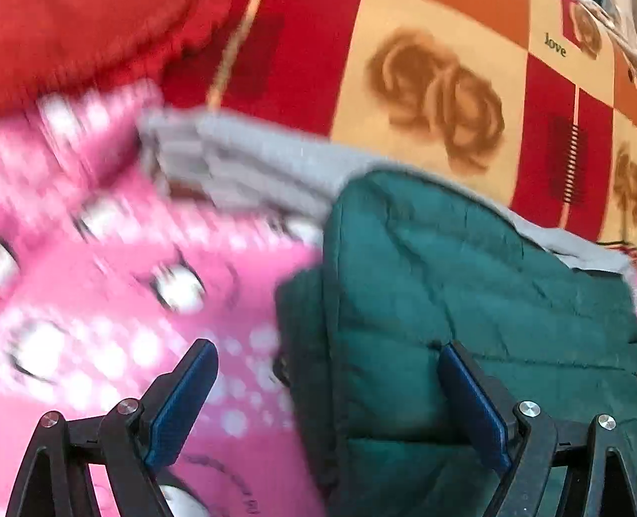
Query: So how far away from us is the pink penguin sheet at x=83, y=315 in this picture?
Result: 15.9 cm
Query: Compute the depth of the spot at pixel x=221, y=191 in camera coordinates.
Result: 25.2 cm
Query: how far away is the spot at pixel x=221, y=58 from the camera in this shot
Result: 28.4 cm
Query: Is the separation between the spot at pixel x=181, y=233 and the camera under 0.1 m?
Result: No
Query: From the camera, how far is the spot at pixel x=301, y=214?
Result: 27.4 cm
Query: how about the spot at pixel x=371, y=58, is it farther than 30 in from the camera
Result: No
